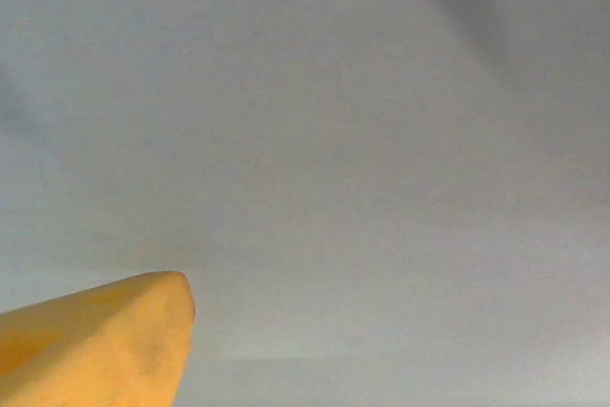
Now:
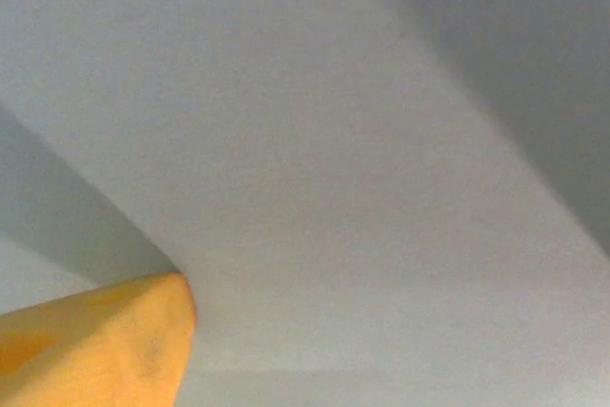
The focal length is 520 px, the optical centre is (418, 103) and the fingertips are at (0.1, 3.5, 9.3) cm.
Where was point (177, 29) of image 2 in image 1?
[181, 31]
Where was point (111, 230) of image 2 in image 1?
[117, 221]
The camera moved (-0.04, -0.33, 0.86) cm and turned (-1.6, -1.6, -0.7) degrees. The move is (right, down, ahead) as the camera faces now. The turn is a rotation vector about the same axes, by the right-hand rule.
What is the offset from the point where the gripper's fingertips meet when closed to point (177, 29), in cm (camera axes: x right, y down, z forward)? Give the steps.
Same point in image 1: (181, 31)
Lens distortion: small
With the camera's turn undone = (181, 31) rotated by (1.6, 1.6, 0.7) degrees = (198, 14)
Disparity in x = 198 - 177 = 21 px
Pixels from centre = 198 - 418 = -220 px
Depth = (focal length * move right - pixels from centre * move ahead) / disparity = (520 * (-0.04) - (-220) * 0.86) / 21 = (-20.8 - (-189.2)) / 21 = 168.4 / 21 = 8.0 cm
Right of the camera = (x - centre x) * depth / focal length = (177 - 418) * 8.0 / 520 = -3.7 cm
Down from the camera = (y - centre y) * depth / focal length = (29 - 103) * 8.0 / 520 = -1.1 cm
From the fingertips = (right, down, depth) - fingertips = (-3.7, -1.1, 8.0) - (0.1, 3.5, 9.3) = (-3.8, -4.6, -1.3) cm
Between the fingers? no
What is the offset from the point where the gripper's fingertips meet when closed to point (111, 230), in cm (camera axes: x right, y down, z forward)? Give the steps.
Same point in image 1: (117, 221)
Lens distortion: small
With the camera's turn undone = (117, 221) rotated by (1.6, 1.6, 0.7) degrees = (136, 201)
Disparity in y = 201 - 230 = -29 px
Pixels from centre = 201 - 103 = 98 px
Depth = (focal length * move down - pixels from centre * move ahead) / disparity = (520 * (-0.33) - 98 * 0.86) / (-29) = (-171.6 - 84.28) / (-29) = -255.88 / (-29) = 8.8 cm
Right of the camera = (x - centre x) * depth / focal length = (111 - 418) * 8.8 / 520 = -5.2 cm
Down from the camera = (y - centre y) * depth / focal length = (230 - 103) * 8.8 / 520 = 2.1 cm
From the fingertips = (right, down, depth) - fingertips = (-5.2, 2.1, 8.8) - (0.1, 3.5, 9.3) = (-5.3, -1.4, -0.5) cm
Between the fingers? no
